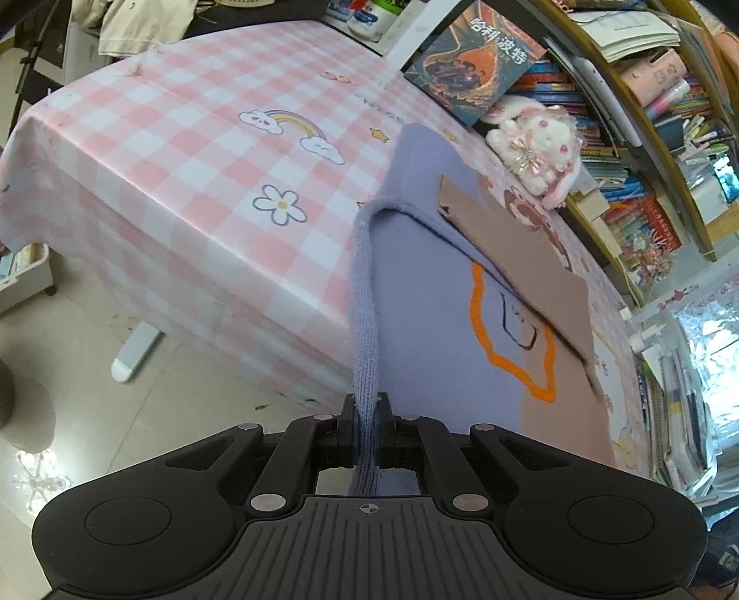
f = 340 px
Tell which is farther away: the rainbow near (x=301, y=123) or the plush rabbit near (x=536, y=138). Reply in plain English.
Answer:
Of the rainbow near (x=301, y=123) and the plush rabbit near (x=536, y=138), the one with the larger depth is the plush rabbit.
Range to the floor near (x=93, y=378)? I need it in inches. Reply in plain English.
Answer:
The floor near (x=93, y=378) has a depth from the camera of 24.9 inches.
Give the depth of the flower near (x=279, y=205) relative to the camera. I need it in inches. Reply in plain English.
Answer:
The depth of the flower near (x=279, y=205) is 9.0 inches.
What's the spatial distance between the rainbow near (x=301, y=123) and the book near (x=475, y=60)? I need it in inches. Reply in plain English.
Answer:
The rainbow near (x=301, y=123) and the book near (x=475, y=60) are 17.0 inches apart.
